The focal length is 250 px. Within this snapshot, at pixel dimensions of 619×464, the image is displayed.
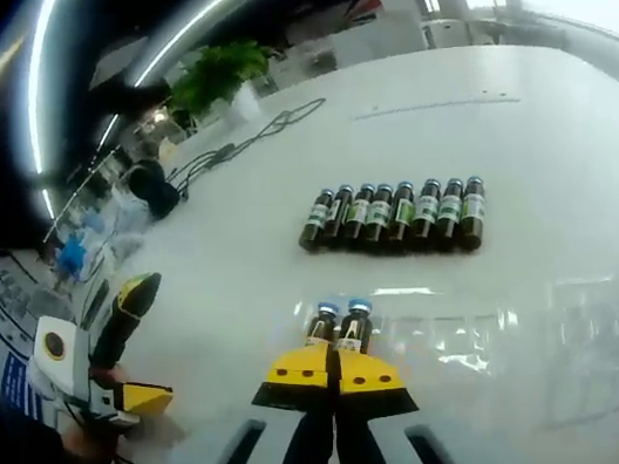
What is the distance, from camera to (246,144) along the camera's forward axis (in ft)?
1.79

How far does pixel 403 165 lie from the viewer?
0.25m

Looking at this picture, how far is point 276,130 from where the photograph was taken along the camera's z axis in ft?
1.73

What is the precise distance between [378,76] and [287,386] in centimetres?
68.0

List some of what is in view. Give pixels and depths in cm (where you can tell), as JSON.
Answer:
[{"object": "potted plant", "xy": [217, 74], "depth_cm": 60.8}, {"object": "black cable", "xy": [252, 138]}, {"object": "clear plastic tray", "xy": [469, 338]}, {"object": "white table", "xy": [539, 138], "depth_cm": 17.6}]

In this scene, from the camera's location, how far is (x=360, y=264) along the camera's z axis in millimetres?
190

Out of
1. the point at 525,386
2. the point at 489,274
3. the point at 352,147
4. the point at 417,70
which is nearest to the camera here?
the point at 525,386

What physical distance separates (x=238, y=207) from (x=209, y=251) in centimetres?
7.8

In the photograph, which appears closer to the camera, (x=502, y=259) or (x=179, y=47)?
(x=502, y=259)

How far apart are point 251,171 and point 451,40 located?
2646 millimetres

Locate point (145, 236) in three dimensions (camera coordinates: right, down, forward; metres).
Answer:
(-0.391, 0.012, 0.496)

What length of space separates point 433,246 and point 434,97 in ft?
1.03

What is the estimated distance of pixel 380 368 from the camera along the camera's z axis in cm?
8.3

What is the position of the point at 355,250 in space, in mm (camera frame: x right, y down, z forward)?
(38, 15, 201)

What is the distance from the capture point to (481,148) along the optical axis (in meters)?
0.21

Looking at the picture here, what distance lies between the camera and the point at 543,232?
0.12 meters

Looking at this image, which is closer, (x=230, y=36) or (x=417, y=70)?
(x=417, y=70)

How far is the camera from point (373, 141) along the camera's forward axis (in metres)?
0.31
